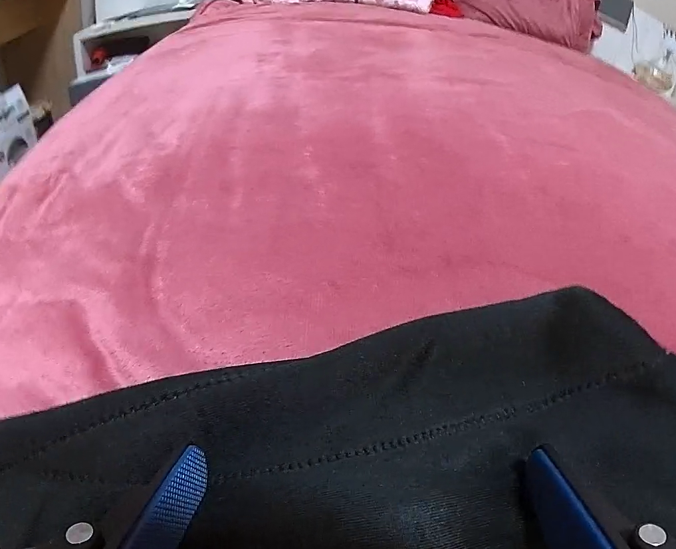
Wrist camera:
Operator: Could you work out the distance between point [107, 235] and the dark pink pillow @ [521, 7]?
Robot: 171.4 cm
Operator: Tell me the distance from the viewpoint to the dark pink pillow @ [521, 7].
Robot: 124.9 cm
Operator: How far is the pink bed cover @ [368, 160] located from point [146, 236]?
Robot: 13.4 cm
Operator: I want to know how far point [186, 468] is from the camera.
Robot: 9.2 cm
Operator: the depth at the pink bed cover @ [368, 160]?
Robot: 24.0 cm
Operator: What distance is there between point [540, 118] and point [312, 43]?
Robot: 31.9 cm
Operator: Can you tell how far point [534, 482] is from the camera?
Robot: 9.3 cm
